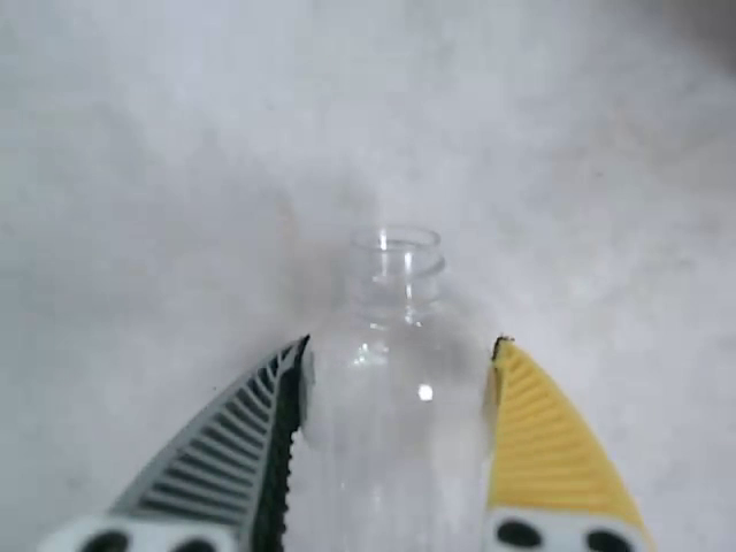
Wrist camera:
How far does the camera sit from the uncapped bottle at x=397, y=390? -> 5.0 inches
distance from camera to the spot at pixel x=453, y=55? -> 4.6 inches
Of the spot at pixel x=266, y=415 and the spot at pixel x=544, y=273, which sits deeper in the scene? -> The spot at pixel x=544, y=273
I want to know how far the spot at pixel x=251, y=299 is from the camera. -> 5.3 inches
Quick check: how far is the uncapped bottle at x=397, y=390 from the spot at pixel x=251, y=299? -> 1.7 inches
